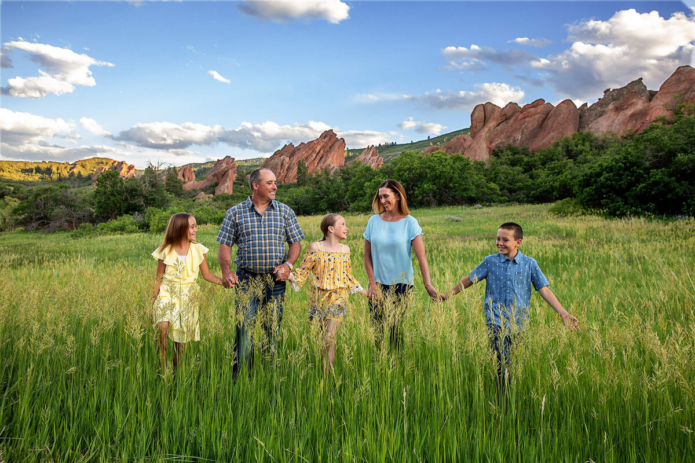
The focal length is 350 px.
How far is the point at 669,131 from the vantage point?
2161 cm

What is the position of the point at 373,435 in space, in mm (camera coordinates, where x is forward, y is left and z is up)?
(2084, -155, -1231)

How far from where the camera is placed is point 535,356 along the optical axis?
10.0ft

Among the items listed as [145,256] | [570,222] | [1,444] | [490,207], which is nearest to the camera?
[1,444]

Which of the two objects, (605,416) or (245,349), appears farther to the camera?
(245,349)

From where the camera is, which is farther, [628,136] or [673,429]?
[628,136]

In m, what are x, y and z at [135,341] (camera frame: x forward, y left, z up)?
(3.76, 2.31, -1.19)

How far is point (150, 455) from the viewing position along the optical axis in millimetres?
2146

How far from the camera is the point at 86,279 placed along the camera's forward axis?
6621 millimetres

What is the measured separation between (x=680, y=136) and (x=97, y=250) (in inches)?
1266

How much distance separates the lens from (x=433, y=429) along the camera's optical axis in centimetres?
223

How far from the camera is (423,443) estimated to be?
221 cm

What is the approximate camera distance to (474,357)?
3.00 meters

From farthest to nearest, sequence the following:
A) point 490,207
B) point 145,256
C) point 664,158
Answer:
point 490,207
point 664,158
point 145,256

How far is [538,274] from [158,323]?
3.63 meters

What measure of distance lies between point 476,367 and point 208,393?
1972mm

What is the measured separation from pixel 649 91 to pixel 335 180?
67.3 metres

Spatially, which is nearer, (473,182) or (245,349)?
(245,349)

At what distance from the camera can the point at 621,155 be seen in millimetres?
23172

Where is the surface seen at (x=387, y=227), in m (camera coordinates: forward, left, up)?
(3.91, -0.45, 0.05)

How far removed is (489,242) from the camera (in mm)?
13273

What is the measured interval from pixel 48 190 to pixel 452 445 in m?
52.2

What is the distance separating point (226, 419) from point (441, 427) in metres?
1.43
